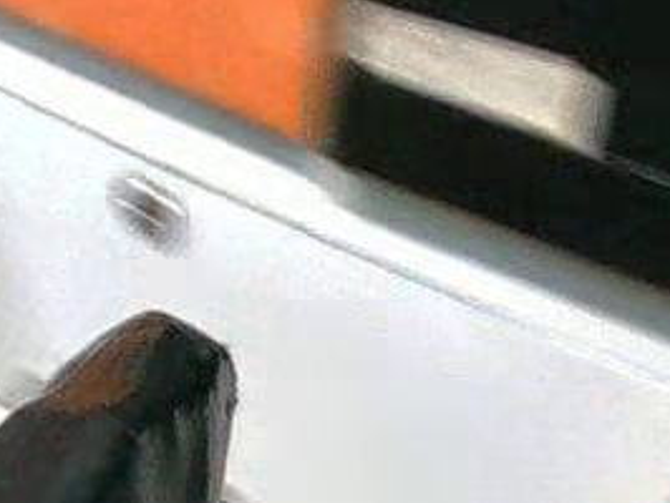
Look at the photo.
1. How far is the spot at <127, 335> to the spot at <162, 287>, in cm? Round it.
About 30cm.
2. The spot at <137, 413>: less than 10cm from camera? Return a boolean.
true
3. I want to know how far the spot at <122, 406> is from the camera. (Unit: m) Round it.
The depth is 0.08m.
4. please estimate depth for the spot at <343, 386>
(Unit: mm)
Around 355mm.
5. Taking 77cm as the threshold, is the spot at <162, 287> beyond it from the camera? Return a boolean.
false
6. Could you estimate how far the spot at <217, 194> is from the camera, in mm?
I'd say 356mm.
